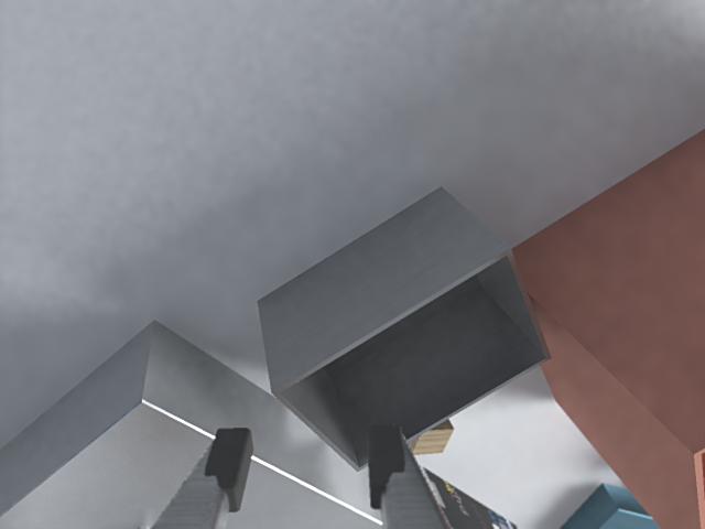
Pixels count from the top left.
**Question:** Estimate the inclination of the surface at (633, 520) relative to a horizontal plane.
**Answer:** 14°.

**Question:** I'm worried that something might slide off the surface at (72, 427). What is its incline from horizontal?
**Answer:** 90°.

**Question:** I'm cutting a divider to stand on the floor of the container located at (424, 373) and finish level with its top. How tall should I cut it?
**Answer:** 4.8 centimeters.

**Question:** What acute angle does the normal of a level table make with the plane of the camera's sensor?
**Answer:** 55°.

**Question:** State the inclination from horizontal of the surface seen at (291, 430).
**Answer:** 90°.

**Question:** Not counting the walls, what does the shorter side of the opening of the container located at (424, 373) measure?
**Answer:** 5.6 centimeters.

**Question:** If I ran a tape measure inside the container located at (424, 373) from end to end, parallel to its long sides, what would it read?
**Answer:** 8.3 centimeters.

